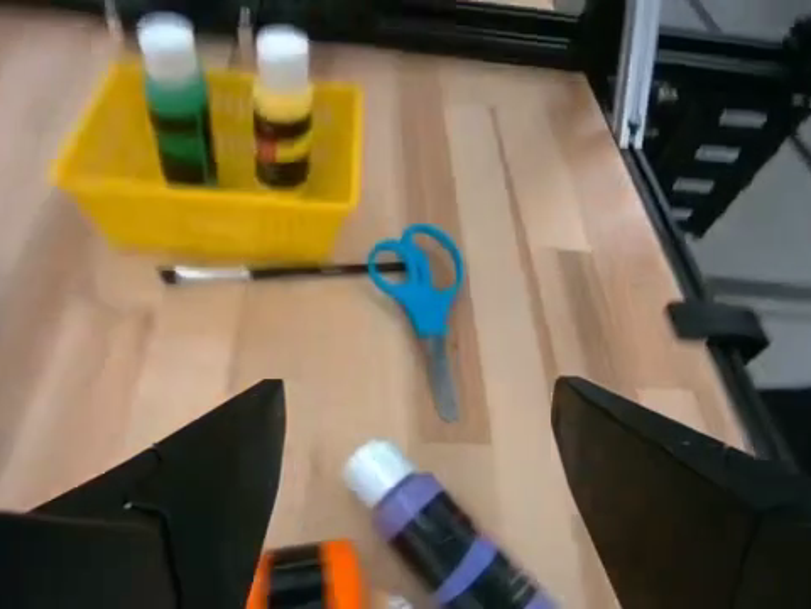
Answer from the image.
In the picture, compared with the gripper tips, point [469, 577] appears lower.
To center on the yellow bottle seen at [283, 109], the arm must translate left.
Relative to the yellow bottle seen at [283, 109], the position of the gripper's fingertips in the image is lower.
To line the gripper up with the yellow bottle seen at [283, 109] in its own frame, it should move 0.063 m to the left and 0.057 m up.
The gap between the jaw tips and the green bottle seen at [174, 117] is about 0.255 m.
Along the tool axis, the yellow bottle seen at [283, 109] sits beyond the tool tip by 0.219 m.
